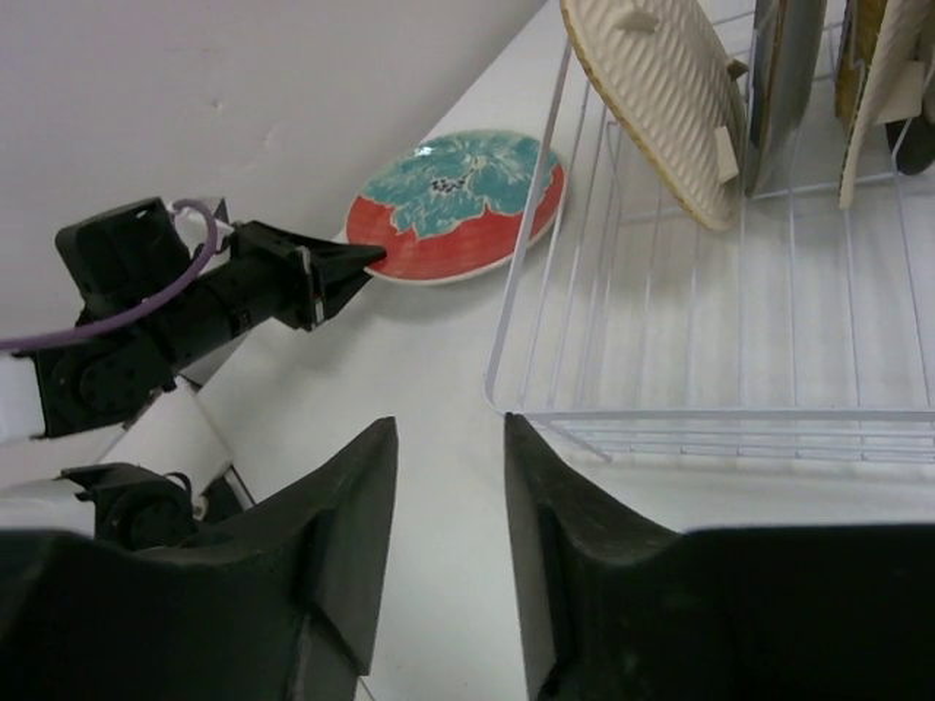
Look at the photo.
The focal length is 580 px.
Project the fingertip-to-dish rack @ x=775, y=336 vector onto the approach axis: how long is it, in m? 0.166 m
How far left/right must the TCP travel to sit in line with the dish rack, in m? 0.204 m right
